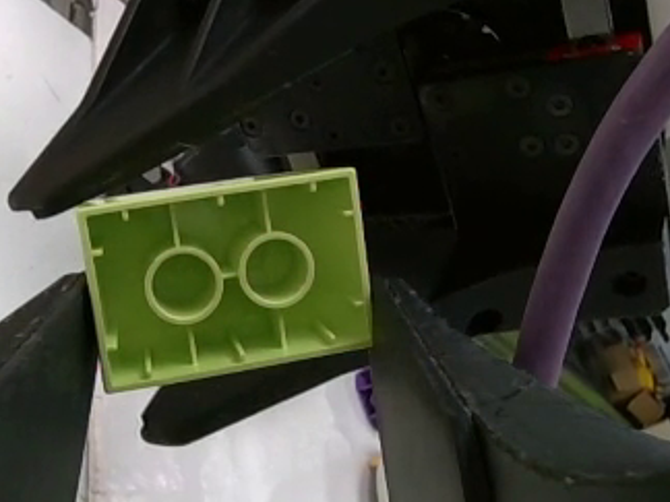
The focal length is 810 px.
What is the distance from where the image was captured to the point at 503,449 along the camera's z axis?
0.071m

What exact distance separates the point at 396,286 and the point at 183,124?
49mm

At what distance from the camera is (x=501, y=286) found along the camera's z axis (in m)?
0.190

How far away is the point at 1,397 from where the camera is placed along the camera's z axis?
91 mm

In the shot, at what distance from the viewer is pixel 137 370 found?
5.37 inches

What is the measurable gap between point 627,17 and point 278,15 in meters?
0.075

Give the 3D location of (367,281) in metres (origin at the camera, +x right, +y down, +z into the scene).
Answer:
(0.005, 0.005, 0.145)

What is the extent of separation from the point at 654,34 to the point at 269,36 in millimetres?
85

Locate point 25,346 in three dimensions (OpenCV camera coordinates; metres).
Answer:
(-0.040, 0.012, 0.103)

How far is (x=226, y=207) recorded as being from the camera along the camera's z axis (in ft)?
0.451

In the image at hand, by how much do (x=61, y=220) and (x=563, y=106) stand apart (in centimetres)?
42.7

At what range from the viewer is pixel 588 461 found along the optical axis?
6.8 centimetres

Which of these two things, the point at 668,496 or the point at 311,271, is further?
the point at 311,271

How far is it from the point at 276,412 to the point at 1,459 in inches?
22.55

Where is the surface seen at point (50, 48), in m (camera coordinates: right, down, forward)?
(-0.228, -0.162, 0.623)

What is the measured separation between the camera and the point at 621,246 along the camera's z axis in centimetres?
18.3

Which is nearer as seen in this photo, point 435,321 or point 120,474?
point 435,321

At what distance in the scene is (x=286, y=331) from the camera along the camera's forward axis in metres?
0.142

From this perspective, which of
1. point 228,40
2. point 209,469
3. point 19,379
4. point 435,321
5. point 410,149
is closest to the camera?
point 19,379

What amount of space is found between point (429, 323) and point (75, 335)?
2.16 inches

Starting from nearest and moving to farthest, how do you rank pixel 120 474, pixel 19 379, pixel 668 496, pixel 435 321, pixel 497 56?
1. pixel 668 496
2. pixel 19 379
3. pixel 435 321
4. pixel 497 56
5. pixel 120 474

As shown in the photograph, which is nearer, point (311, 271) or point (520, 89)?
point (311, 271)

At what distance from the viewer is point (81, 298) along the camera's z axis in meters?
0.130
